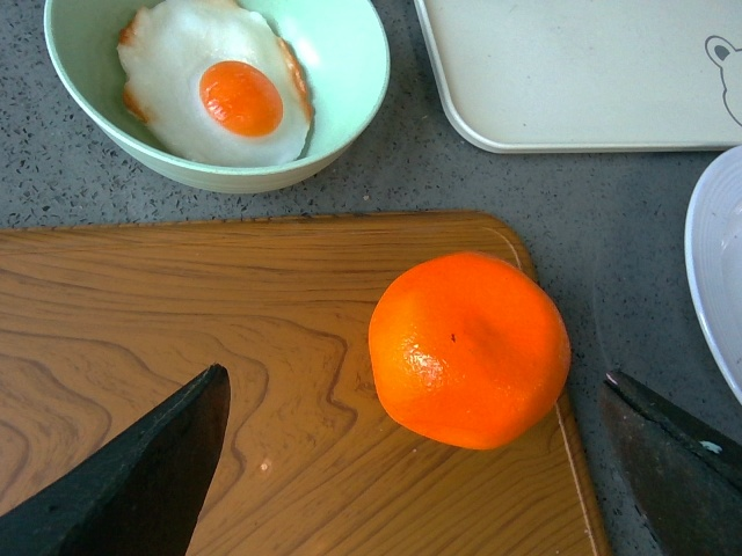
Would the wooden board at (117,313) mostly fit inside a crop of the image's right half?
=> No.
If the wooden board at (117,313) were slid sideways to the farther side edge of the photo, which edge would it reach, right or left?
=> Right.
